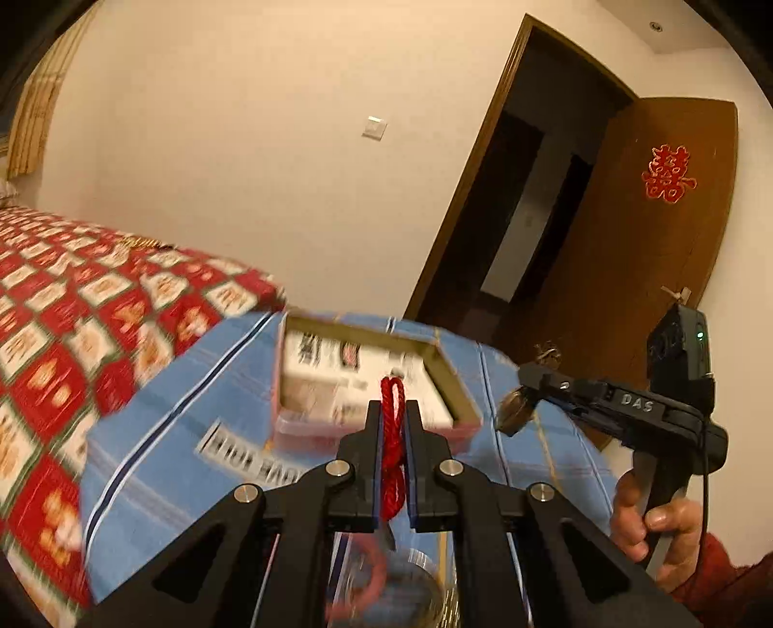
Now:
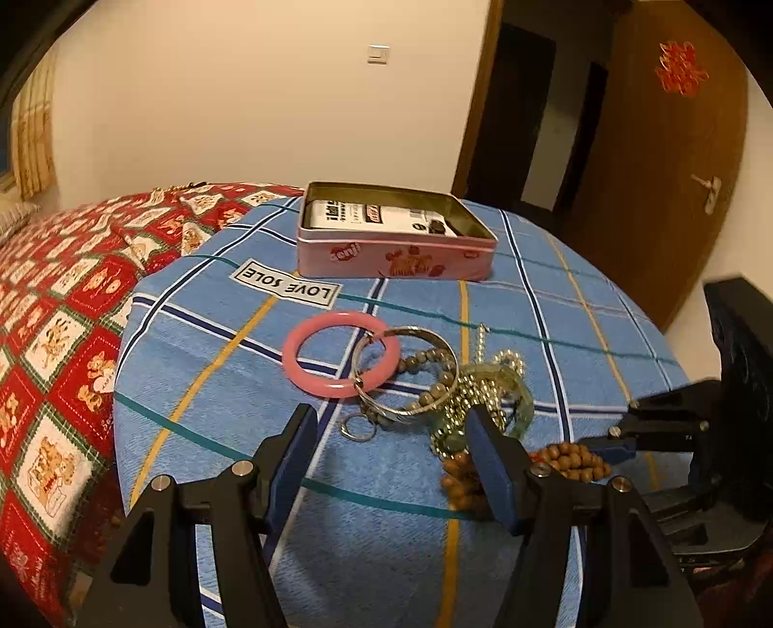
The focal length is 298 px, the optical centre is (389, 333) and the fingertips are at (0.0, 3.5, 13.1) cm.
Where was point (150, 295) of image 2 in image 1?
[108, 454]
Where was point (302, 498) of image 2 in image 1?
out of view
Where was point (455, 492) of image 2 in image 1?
out of view
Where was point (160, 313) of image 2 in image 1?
[124, 490]
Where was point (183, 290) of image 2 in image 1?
[146, 461]
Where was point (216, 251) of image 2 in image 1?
[177, 403]
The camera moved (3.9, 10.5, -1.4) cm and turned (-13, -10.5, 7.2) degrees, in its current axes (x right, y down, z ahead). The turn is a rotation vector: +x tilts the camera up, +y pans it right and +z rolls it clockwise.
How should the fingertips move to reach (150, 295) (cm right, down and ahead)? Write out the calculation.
Same point in image 1: (108, 454)
Lens distortion: too large to triangulate
Depth ≈ 18.2 cm
Right of the camera ≈ -19.4 cm
Down from the camera ≈ -3.1 cm
Offset = (right, down, depth) - fingertips = (-19.4, -3.1, 18.2) - (0.0, 3.5, 13.1) = (-19.4, -6.6, 5.1) cm
Would the fingertips close on that exact spot? no
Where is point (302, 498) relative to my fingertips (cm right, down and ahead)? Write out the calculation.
Same point in image 1: out of view, so can't triangulate
Depth ≈ 11.8 cm
Right of the camera ≈ -4.0 cm
Down from the camera ≈ 7.7 cm
Offset = (right, down, depth) - fingertips = (-4.0, 7.7, 11.8) - (0.0, 3.5, 13.1) = (-4.0, 4.2, -1.3) cm
Would the fingertips close on that exact spot? no
